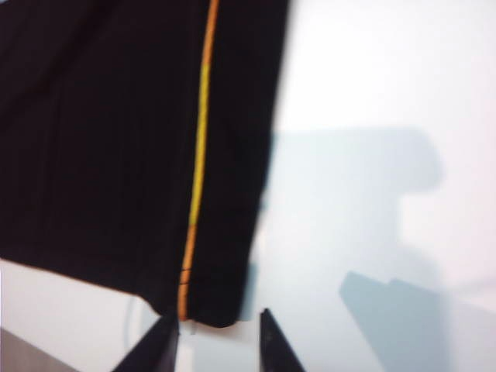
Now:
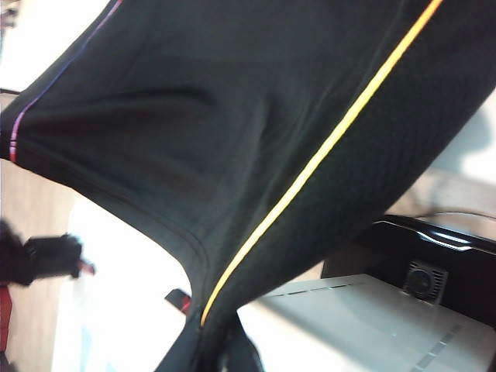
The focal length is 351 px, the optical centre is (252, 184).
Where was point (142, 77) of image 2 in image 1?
out of view
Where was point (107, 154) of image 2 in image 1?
out of view
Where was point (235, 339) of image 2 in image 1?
on the gripper
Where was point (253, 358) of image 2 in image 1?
on the gripper
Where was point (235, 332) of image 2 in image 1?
on the gripper
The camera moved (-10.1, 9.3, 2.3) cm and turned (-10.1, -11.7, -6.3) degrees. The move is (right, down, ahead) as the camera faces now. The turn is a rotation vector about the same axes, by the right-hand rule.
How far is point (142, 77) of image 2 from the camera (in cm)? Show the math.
Match in image 1: out of view, so can't triangulate
Estimated depth ≈ 32.8 cm
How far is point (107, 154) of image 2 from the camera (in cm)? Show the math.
Match in image 1: out of view, so can't triangulate
Estimated depth ≈ 32.3 cm
